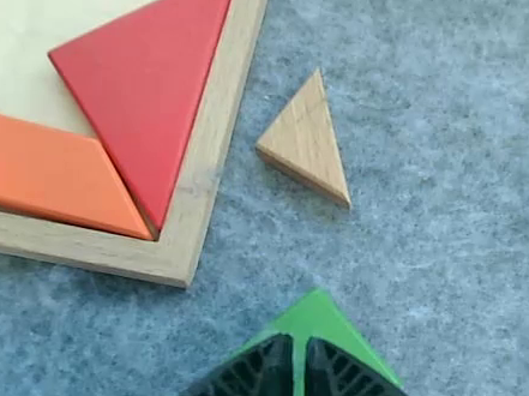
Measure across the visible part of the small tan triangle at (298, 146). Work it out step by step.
Real size ≈ 2.3 cm
Endpoints: (260, 155), (336, 138)
Apparent size = √((336 - 260)² + (155 - 138)²) = 78 px
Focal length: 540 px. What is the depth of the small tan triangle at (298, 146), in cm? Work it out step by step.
Depth = focal length × real size / apparent size = 540 × 2.3 / 78 = 15.9 cm
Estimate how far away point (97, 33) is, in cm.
16.5
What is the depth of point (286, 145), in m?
0.160
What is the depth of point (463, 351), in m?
0.152
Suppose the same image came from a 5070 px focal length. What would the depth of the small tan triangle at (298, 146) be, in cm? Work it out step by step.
Depth = focal length × real size / apparent size = 5070 × 2.3 / 78 = 149.5 cm
